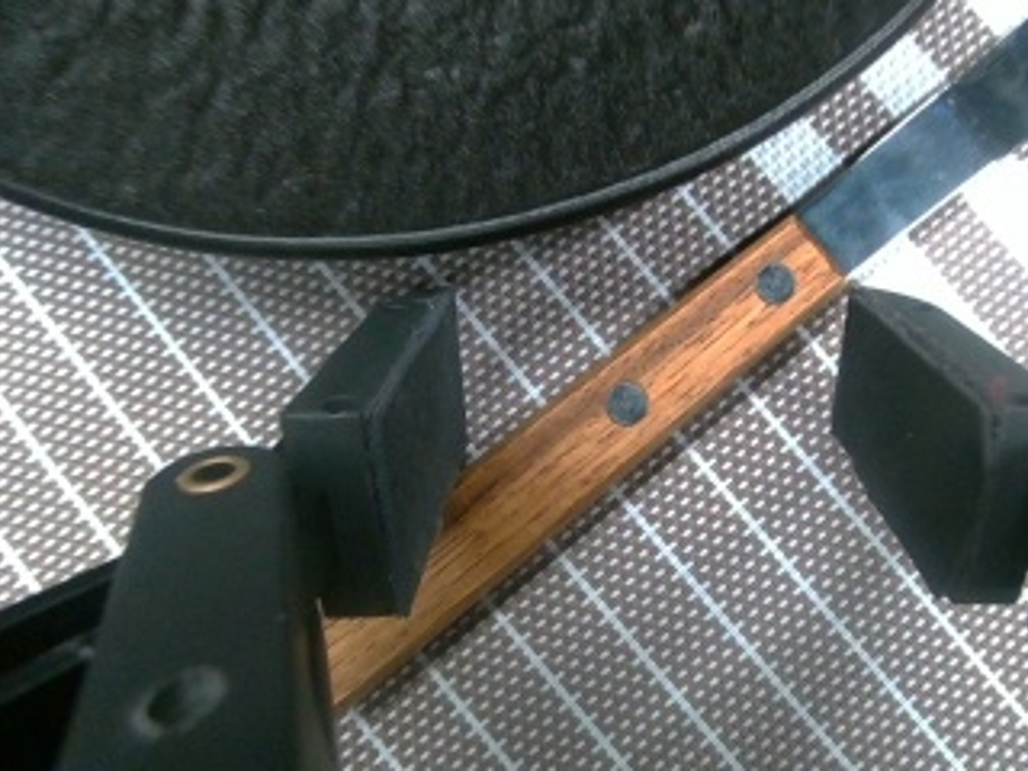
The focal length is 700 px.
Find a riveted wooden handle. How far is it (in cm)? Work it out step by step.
Pixel: (547, 473)
Edge pixels: (532, 422), (596, 498)
Size in the image = sqrt((596 - 532)**2 + (498 - 422)**2) = 99 px
Actual size ~ 1.8 cm
Distance = focal length * actual size / size in the image = 700 * 1.8 / 99 = 12.7 cm
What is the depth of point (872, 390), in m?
0.101
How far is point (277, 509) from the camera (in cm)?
6.7
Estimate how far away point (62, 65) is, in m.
0.120
